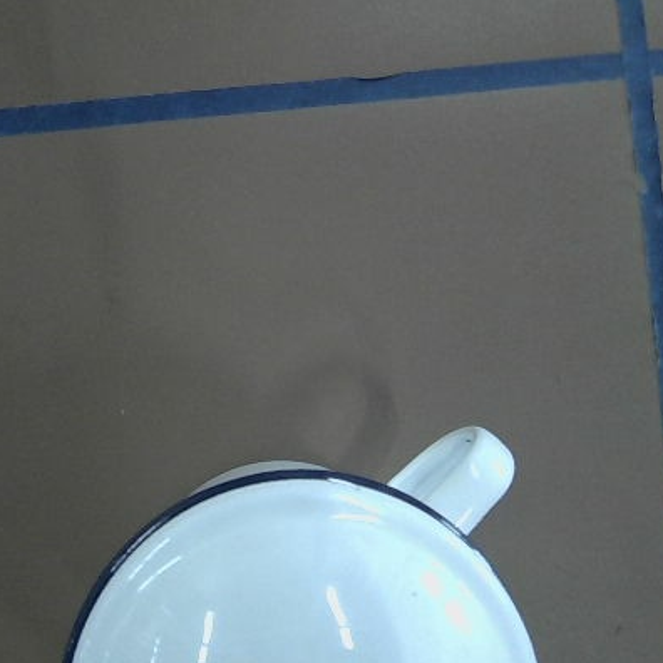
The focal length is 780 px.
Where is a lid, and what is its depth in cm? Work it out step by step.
Pixel: (278, 613)
Opposite edges: (77, 623), (521, 623)
Size in the image = 521 - 77 = 444 px
True size: about 10.0 cm
Depth = focal length * true size / size in the image = 780 * 10.0 / 444 = 17.6 cm
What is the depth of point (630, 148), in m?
0.281
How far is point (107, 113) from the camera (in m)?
0.277
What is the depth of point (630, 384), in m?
0.280
